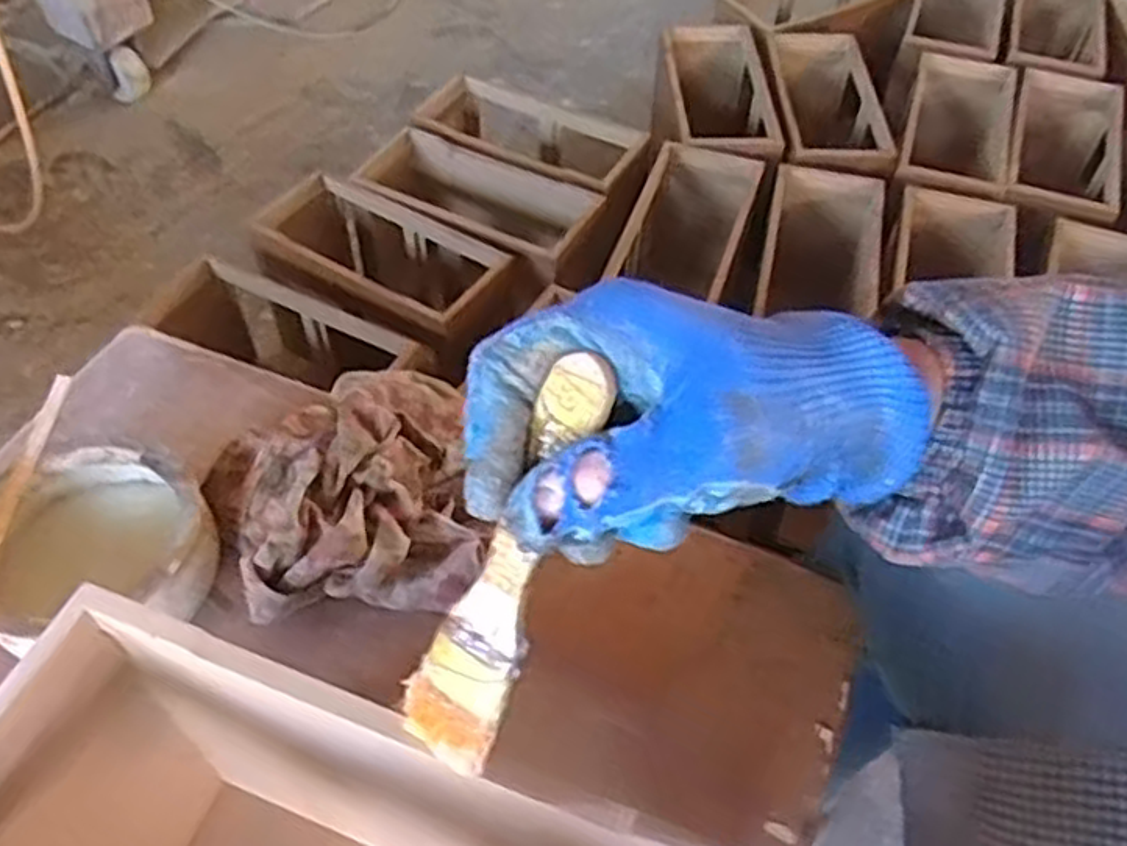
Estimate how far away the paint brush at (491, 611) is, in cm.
31.0
